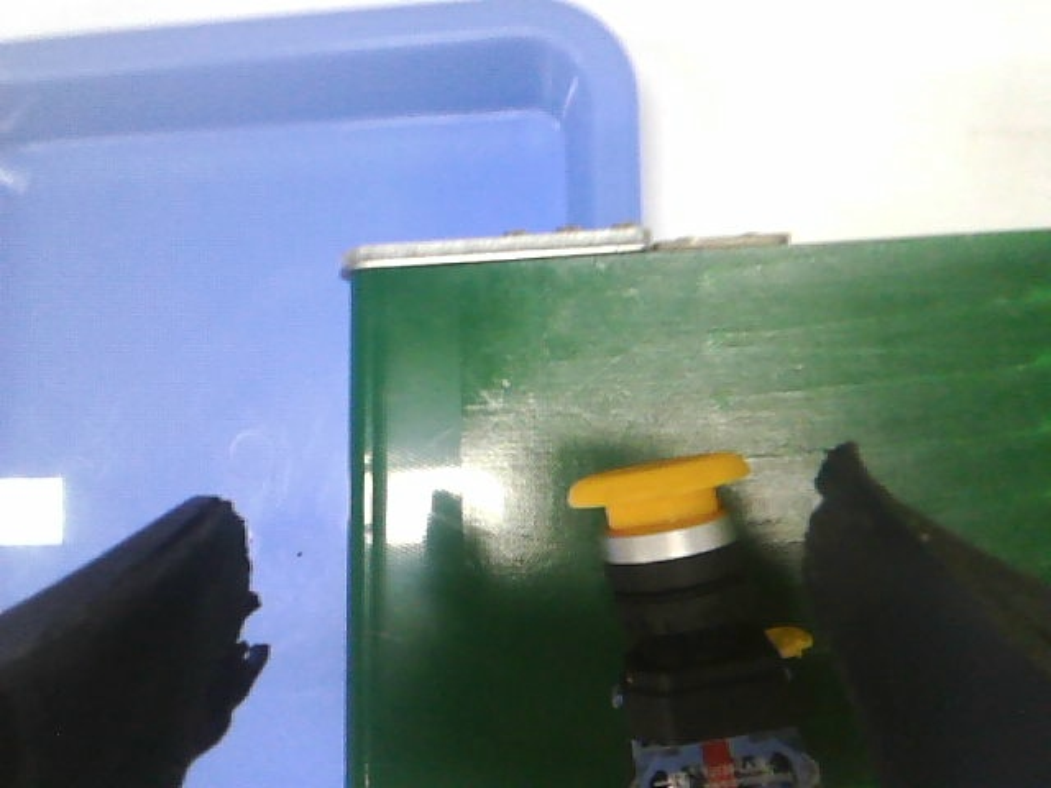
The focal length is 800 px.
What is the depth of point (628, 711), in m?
0.169
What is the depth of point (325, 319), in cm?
27.8
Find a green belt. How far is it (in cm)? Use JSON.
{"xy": [920, 363], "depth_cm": 19.1}
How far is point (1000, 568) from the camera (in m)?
0.076
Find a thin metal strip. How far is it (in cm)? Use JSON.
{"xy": [495, 247], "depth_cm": 20.7}
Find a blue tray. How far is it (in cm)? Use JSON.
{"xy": [199, 296], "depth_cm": 28.5}
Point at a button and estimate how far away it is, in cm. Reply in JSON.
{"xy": [665, 567], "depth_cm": 17.4}
